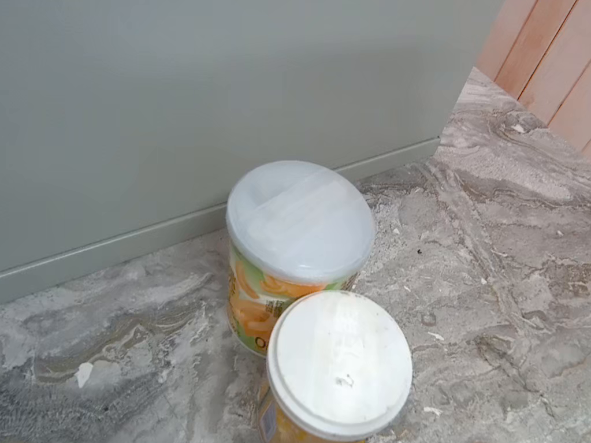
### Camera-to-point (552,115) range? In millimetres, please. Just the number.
606

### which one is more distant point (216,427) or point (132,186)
point (132,186)

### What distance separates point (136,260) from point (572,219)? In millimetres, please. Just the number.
434

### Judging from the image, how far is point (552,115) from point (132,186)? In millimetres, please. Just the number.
645

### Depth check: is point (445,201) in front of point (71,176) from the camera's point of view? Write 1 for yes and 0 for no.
0

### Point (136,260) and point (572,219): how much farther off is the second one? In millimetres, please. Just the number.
124

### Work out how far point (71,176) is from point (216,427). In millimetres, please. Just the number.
139

